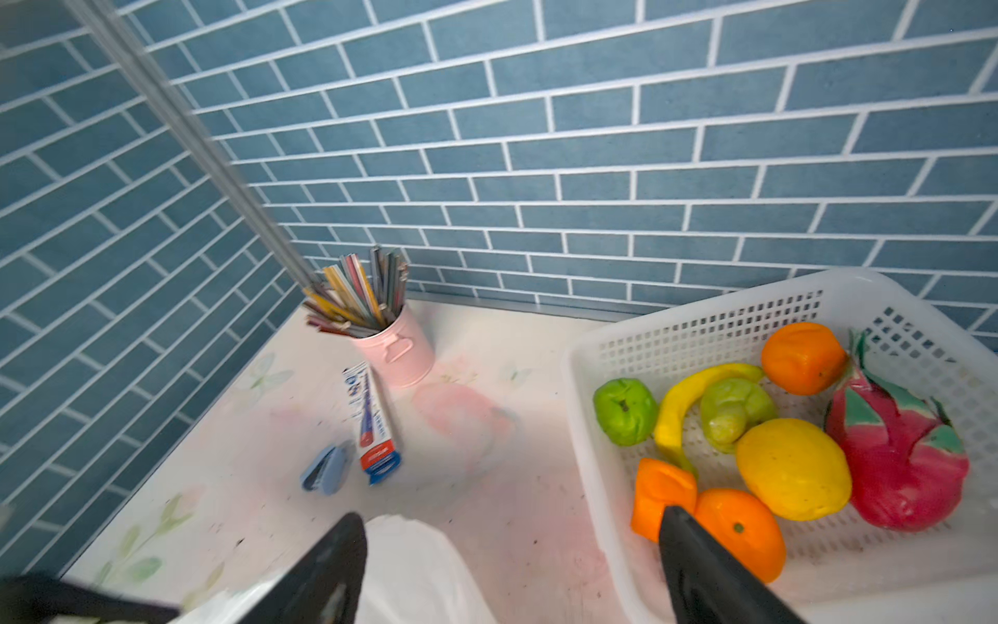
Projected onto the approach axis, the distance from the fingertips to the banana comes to 270 mm.
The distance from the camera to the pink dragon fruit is 283 mm.
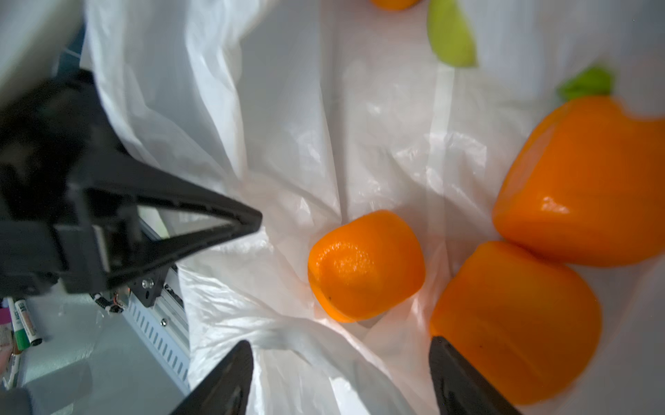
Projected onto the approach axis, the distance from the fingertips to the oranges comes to 44 mm.
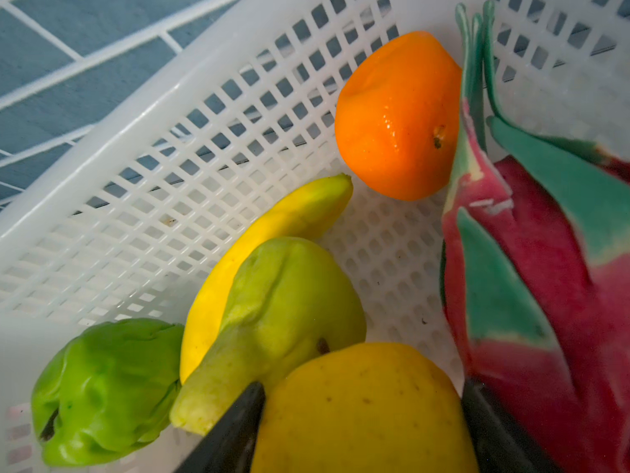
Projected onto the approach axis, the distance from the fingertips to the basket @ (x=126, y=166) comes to 77 mm.
